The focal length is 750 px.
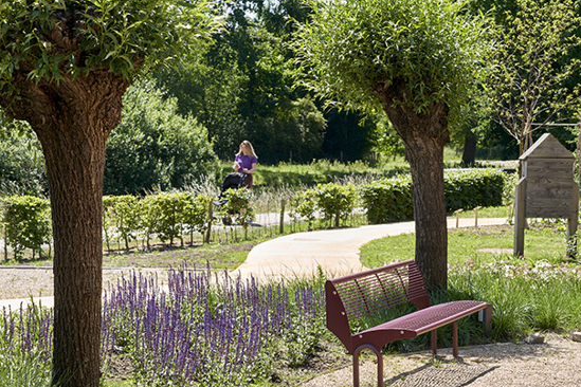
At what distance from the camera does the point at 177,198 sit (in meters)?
12.4

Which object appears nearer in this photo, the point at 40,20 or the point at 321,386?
the point at 40,20

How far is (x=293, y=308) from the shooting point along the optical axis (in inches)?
259

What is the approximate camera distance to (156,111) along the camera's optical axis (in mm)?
20178

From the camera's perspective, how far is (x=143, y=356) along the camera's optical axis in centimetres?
527

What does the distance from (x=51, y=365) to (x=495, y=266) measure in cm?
567

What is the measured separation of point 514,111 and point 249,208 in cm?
1593

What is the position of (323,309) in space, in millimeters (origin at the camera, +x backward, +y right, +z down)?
(-6639, 288, 1012)

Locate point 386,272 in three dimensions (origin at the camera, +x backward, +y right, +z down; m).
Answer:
(-6.49, 0.83, 0.67)

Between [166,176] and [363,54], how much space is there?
13.1 metres

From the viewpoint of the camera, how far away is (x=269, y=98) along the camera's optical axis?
36.1 meters

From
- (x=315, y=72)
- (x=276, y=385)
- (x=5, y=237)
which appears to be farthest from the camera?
(x=5, y=237)

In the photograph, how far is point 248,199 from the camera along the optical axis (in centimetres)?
1392

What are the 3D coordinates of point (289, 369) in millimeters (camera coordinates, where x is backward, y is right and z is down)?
(-5757, -8, 1330)

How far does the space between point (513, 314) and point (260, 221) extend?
9327 mm

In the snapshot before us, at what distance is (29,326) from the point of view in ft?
17.4

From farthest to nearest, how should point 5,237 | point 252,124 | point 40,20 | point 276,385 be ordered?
point 252,124 > point 5,237 > point 276,385 > point 40,20

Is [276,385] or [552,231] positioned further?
[552,231]

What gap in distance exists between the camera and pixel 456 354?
6047 millimetres

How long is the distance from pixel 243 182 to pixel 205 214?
2.63 metres

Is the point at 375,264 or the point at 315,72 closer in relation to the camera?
the point at 315,72

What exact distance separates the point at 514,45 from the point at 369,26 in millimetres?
17281

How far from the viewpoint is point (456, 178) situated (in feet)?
58.5
